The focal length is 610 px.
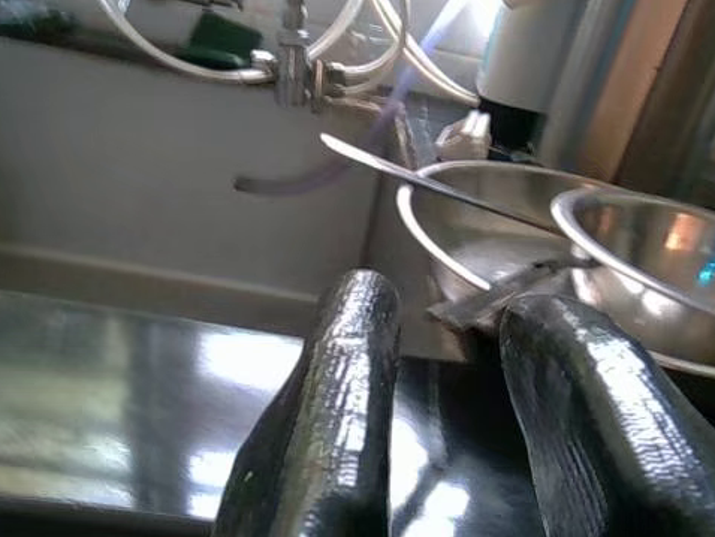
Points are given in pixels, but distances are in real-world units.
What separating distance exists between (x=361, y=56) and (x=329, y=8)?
57mm

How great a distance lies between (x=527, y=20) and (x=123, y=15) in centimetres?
34.2

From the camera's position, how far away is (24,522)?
5.25 inches

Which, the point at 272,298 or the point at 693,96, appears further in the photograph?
the point at 272,298

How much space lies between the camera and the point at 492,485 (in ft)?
0.52

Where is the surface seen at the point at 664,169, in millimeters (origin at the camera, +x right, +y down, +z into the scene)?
(206, -66, 399)

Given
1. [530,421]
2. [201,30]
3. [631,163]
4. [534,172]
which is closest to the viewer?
[530,421]

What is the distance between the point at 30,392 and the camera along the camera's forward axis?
0.522 ft

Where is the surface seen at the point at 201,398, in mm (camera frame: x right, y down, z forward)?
(-44, 37, 169)

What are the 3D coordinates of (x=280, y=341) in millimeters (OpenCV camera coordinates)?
(-25, 24, 198)

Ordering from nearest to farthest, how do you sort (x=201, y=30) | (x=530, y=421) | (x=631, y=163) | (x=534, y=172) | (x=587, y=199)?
(x=530, y=421) < (x=587, y=199) < (x=534, y=172) < (x=631, y=163) < (x=201, y=30)

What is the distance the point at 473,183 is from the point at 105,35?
0.43 metres

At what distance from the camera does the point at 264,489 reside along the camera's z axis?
58 mm

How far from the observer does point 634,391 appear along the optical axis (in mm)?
65

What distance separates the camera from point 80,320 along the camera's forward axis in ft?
0.62

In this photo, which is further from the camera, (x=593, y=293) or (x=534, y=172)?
(x=534, y=172)

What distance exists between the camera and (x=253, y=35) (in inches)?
23.89

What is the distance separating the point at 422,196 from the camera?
0.28 m

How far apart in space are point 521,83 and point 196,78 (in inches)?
11.51

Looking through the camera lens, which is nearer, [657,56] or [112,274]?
[657,56]

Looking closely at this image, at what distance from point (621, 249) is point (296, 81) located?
290 mm

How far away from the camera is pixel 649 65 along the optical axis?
1.227 feet

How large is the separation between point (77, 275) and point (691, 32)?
60.4 cm
